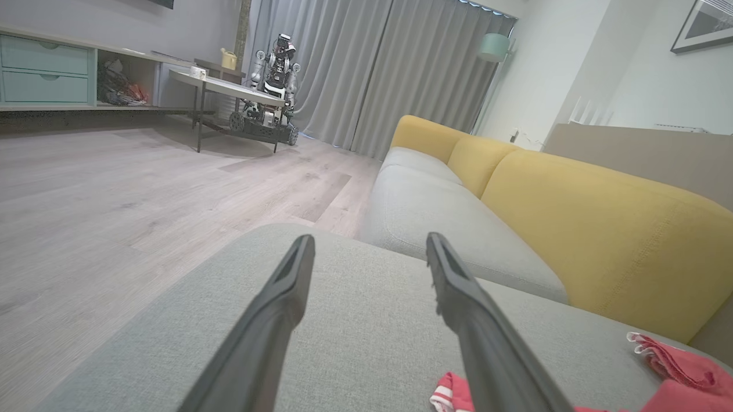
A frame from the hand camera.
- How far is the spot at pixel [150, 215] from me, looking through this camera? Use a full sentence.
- The photo places the spot at pixel [150, 215] at a depth of 110 cm.
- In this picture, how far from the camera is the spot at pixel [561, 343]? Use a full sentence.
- The spot at pixel [561, 343] appears at a camera distance of 42 cm.
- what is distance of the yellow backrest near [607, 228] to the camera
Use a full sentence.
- The z-distance from the camera to the yellow backrest near [607, 228] is 76 cm.
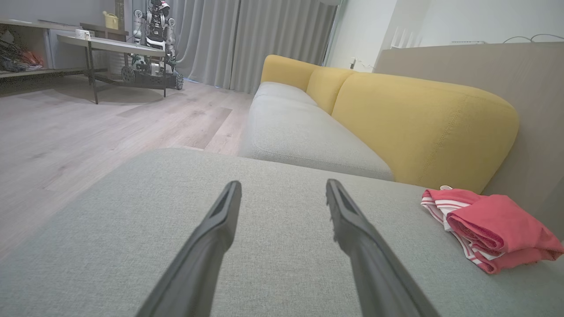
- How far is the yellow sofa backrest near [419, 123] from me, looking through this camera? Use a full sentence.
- The photo places the yellow sofa backrest near [419, 123] at a depth of 78 cm.
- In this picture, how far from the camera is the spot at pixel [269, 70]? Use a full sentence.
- The spot at pixel [269, 70] appears at a camera distance of 266 cm.
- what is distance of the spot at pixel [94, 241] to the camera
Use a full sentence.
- The z-distance from the camera to the spot at pixel [94, 241] is 25 cm.
